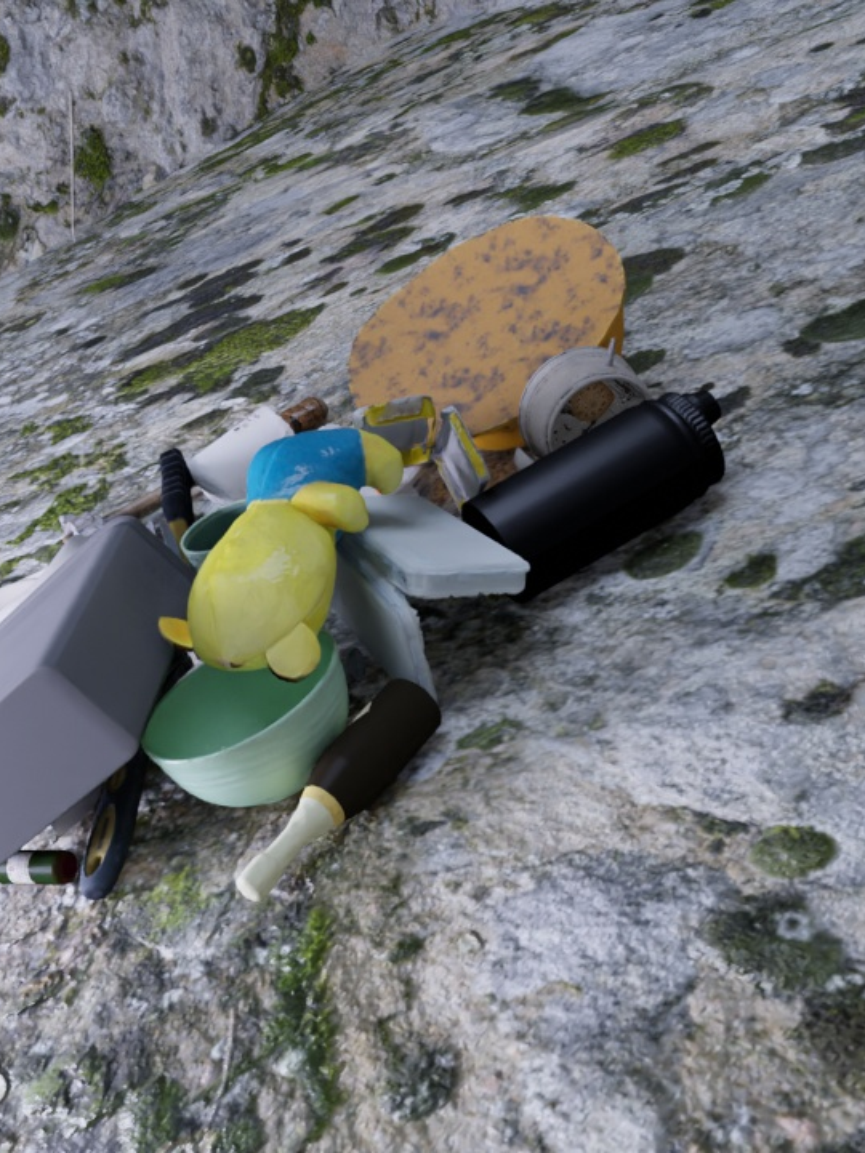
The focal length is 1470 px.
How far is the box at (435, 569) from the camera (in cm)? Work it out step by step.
Opposite edges: (366, 493), (519, 591)
Real span parallel to the image plane ≈ 13.4 cm
Span in pixels = sqrt((519 - 366)^2 + (591 - 493)^2) = 182 px
Distance = focal length * real span / span in pixels = 1470 * 13.4 / 182 = 108.2 cm
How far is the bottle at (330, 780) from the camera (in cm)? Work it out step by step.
Opposite edges: (427, 691), (242, 895)
Real span parallel to the image plane ≈ 17.7 cm
Span in pixels = sqrt((427 - 242)^2 + (895 - 691)^2) = 275 px
Distance = focal length * real span / span in pixels = 1470 * 17.7 / 275 = 94.6 cm
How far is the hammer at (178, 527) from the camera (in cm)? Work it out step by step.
Opposite edges: (177, 449), (177, 646)
Real span parallel to the image plane ≈ 17.9 cm
Span in pixels = 646 - 449 = 197 px
Distance = focal length * real span / span in pixels = 1470 * 17.9 / 197 = 133.6 cm
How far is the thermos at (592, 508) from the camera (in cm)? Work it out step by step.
Opposite edges: (482, 533), (716, 399)
Real span parallel to the image plane ≈ 20.0 cm
Span in pixels = sqrt((716 - 482)^2 + (533 - 399)^2) = 270 px
Distance = focal length * real span / span in pixels = 1470 * 20.0 / 270 = 108.9 cm
